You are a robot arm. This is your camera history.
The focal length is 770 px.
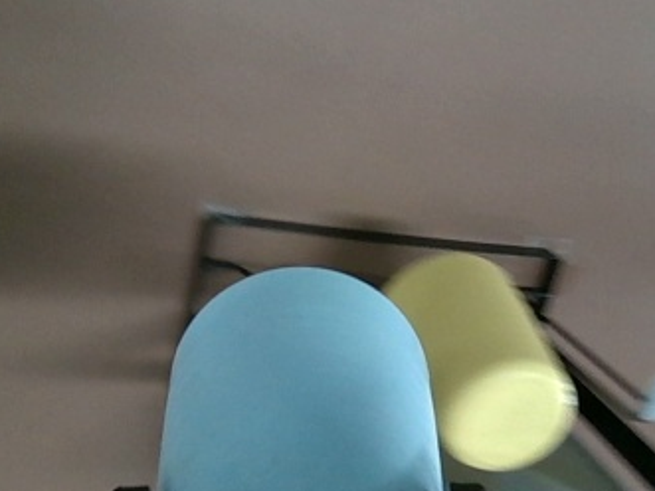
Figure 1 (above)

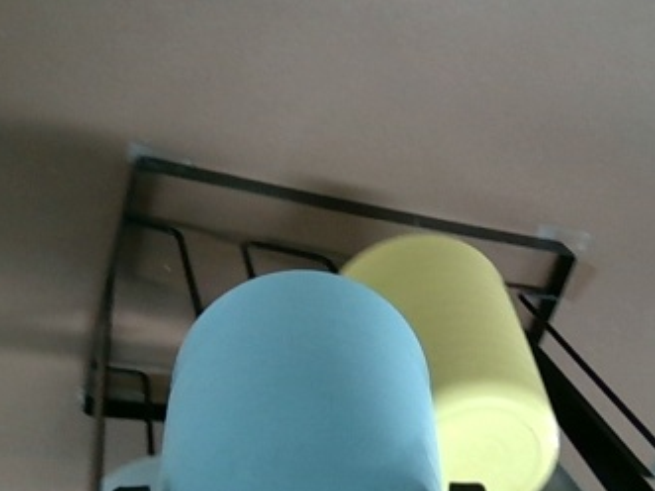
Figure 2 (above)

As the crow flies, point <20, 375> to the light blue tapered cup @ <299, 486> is 27.5cm.
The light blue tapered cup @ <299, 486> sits 13.3cm from the camera.
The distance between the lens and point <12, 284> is 34.7cm.
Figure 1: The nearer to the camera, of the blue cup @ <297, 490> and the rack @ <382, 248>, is the blue cup.
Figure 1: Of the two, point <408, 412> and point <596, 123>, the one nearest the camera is point <408, 412>.
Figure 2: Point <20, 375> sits 36.8cm from the camera.
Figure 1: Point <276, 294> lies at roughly 18.5cm from the camera.
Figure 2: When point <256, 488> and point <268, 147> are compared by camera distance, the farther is point <268, 147>.
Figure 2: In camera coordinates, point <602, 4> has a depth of 35.2cm.
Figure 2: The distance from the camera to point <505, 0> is 34.1cm.
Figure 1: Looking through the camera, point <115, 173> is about 39.2cm away.
